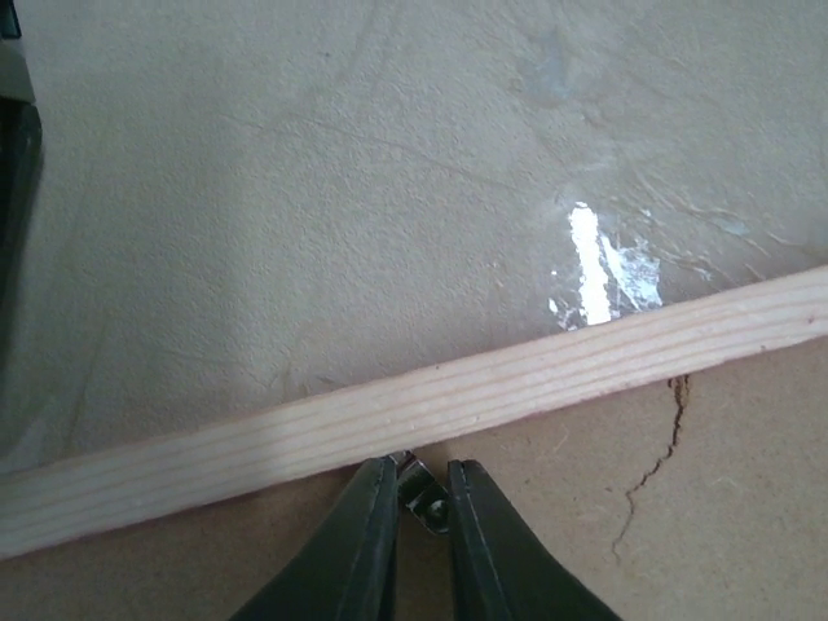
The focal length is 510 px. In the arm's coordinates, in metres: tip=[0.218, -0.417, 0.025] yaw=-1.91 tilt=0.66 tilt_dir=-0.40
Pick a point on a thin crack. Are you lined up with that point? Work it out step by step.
Thin crack: at (679, 384)
Where the gripper would land if lowered straight down: (421, 486)
Offset right in the image ≈ 0.058 m
Offset up in the image ≈ 0.020 m
Image right, in the arm's axes = (cos(yaw), sin(yaw)) = (cos(-1.91), sin(-1.91)) = (-0.333, -0.943)
Image up, in the arm's axes = (-sin(yaw), cos(yaw)) = (0.943, -0.333)
Move = offset right · image right + offset up · image up = 0.058 · (-0.333, -0.943) + 0.020 · (0.943, -0.333) = (0.000, -0.061) m
Target = tip + move = (0.218, -0.417) + (0.000, -0.061) = (0.218, -0.478) m
Distance to move = √(0.000² + (-0.061)²) = 0.061 m
Lined up (within 0.02 m)? 0.061 ≥ 0.02, so no
